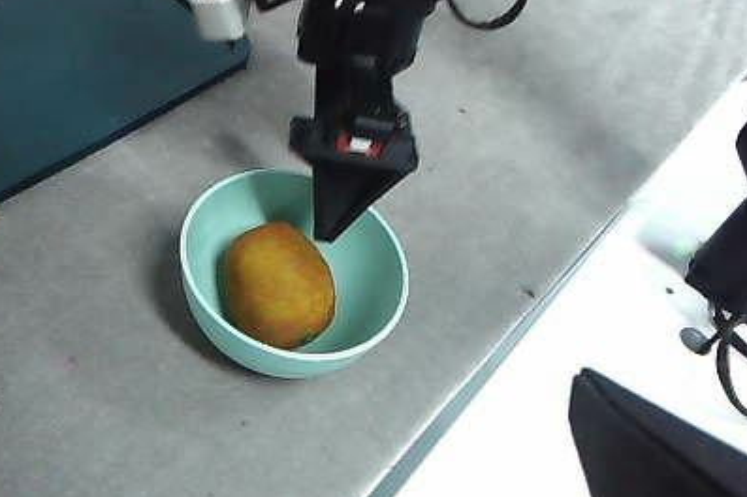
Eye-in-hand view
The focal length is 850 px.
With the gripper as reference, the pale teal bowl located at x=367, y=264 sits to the right.
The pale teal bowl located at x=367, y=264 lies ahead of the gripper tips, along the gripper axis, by 32.1 cm.
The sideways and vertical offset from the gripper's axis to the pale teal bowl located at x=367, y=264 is 5.9 cm to the right and 13.1 cm down.
